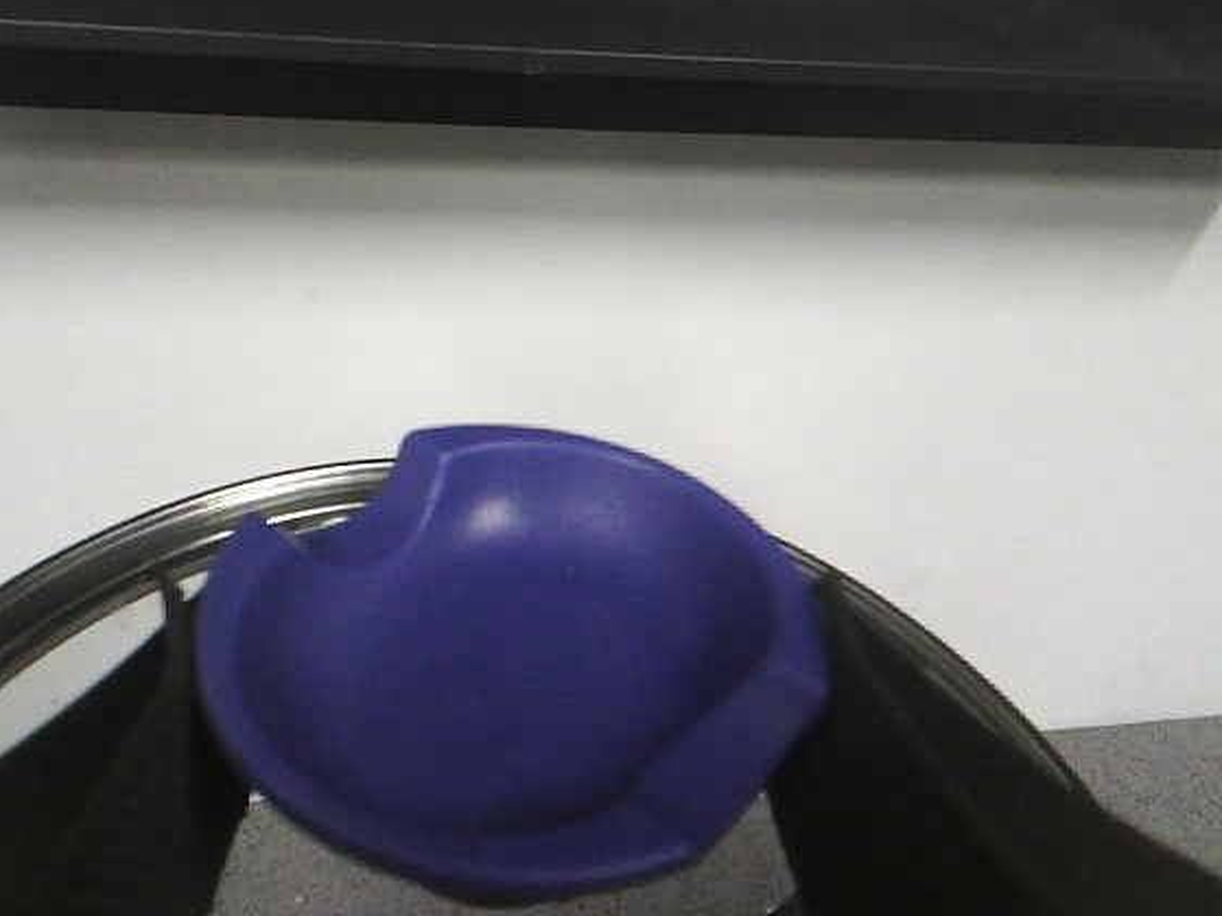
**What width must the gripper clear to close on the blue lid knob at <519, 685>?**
~5.5 centimeters

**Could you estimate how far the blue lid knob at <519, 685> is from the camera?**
~10.8 centimeters

